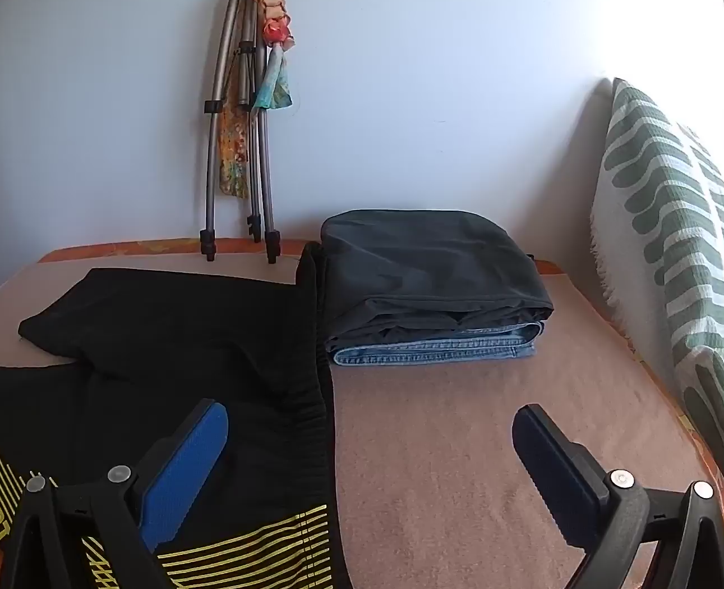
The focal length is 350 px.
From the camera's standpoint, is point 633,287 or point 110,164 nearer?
point 633,287

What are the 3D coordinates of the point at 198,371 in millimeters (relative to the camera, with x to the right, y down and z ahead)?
(-153, 71, 294)

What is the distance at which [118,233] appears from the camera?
60.7 centimetres

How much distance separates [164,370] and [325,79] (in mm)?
484

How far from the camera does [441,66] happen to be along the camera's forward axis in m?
0.477

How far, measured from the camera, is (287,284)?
477 millimetres

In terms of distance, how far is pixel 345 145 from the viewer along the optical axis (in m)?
0.547

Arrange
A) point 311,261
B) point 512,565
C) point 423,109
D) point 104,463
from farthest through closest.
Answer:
point 423,109
point 311,261
point 104,463
point 512,565

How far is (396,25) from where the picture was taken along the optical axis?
44.0cm

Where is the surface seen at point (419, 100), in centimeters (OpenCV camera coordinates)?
(9.4, -32.3, 50.8)

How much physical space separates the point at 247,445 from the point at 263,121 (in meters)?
0.418

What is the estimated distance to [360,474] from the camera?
9.20 inches

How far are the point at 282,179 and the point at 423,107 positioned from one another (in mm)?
272

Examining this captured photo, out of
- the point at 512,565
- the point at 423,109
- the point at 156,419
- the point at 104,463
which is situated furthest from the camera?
the point at 423,109

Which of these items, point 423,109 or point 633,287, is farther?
point 423,109

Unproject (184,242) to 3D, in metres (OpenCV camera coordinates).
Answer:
(-0.339, -0.100, 0.598)

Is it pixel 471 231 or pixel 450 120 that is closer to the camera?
pixel 471 231

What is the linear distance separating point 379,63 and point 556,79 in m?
0.325

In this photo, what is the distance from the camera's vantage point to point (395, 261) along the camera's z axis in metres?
0.408

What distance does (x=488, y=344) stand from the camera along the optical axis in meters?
0.346

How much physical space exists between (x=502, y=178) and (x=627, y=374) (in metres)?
0.401

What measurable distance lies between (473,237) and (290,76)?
38.8cm

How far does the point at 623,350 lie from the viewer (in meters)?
0.386
